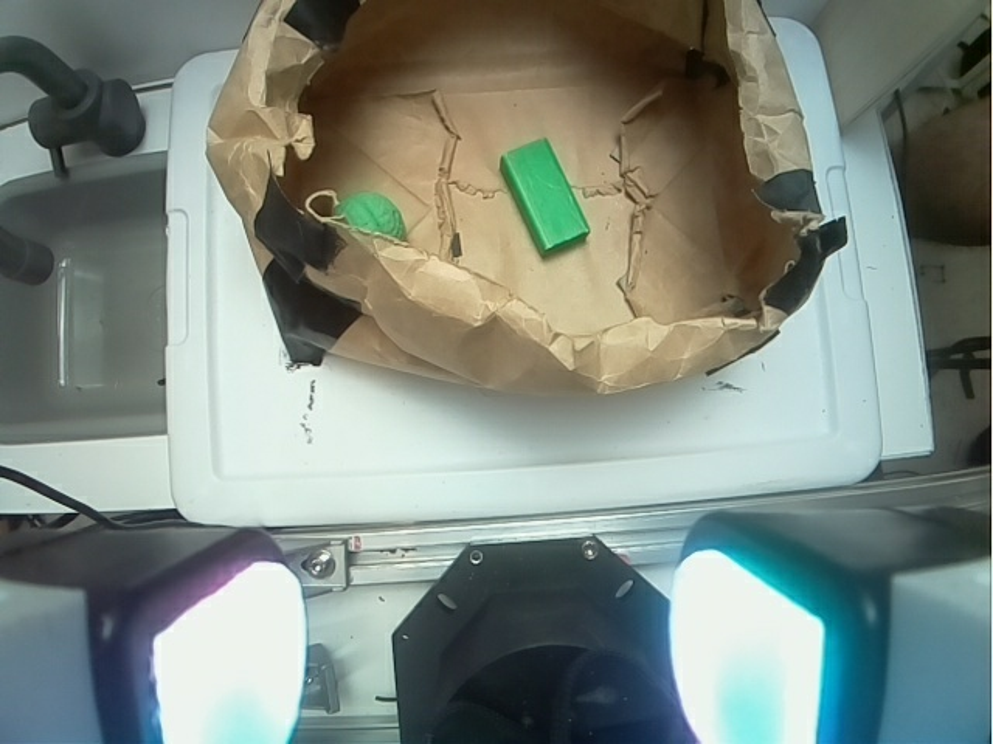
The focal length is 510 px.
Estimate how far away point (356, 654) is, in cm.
29.0
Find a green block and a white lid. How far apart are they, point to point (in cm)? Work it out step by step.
Green block: at (545, 196), depth ≈ 28.7 cm
White lid: at (512, 440), depth ≈ 29.0 cm
Difference in the image plane ≈ 13.9 cm
Depth difference = 29.0 - 28.7 = 0.3 cm
Distance = sqrt(difference in the image plane^2 + depth difference^2) = sqrt(13.9^2 + 0.3^2) = 13.9 cm
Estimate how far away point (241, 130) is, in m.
0.202
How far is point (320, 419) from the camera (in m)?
0.293
